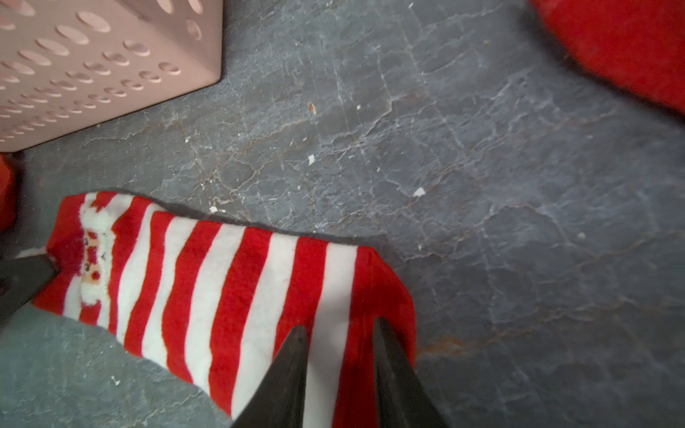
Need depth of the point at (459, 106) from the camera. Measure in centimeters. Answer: 10 cm.
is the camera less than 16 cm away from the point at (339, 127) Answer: Yes.
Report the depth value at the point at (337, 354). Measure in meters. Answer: 0.10 m.
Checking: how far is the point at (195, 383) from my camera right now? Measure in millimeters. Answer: 122 mm.
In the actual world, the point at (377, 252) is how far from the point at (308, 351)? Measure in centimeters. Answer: 5 cm.
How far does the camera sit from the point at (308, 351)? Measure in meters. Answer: 0.10 m.
